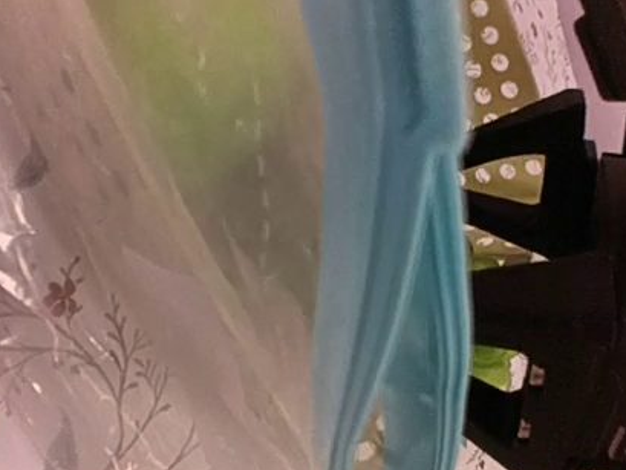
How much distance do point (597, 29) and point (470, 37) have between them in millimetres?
163

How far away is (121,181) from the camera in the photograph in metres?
0.18

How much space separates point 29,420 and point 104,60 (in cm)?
12.8

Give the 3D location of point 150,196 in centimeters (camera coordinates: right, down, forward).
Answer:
(-6.0, -1.5, 18.8)

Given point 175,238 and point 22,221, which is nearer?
point 22,221

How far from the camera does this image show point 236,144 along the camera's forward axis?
21.6 centimetres

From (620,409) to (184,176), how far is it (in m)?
0.17

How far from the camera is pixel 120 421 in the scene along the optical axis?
172 millimetres

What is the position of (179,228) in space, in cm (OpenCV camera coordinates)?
(-5.1, -0.3, 19.5)

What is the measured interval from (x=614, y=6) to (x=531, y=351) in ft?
0.24

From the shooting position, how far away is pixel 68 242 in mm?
165

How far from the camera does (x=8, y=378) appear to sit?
0.15 metres

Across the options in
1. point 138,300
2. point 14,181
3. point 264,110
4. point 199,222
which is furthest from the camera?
point 264,110

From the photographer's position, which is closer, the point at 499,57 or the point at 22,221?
the point at 22,221

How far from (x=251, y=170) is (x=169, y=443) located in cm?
11.7

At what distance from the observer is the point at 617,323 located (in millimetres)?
86

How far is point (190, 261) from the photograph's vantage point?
7.80 inches

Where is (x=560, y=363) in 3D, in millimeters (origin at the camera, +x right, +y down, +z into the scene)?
(51, 26, 96)

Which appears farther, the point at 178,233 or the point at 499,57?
the point at 499,57

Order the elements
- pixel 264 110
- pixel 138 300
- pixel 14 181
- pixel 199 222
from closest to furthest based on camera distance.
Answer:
pixel 14 181 → pixel 138 300 → pixel 199 222 → pixel 264 110

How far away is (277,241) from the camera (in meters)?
0.23

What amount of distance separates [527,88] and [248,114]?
0.14m

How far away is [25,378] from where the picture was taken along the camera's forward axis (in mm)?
151
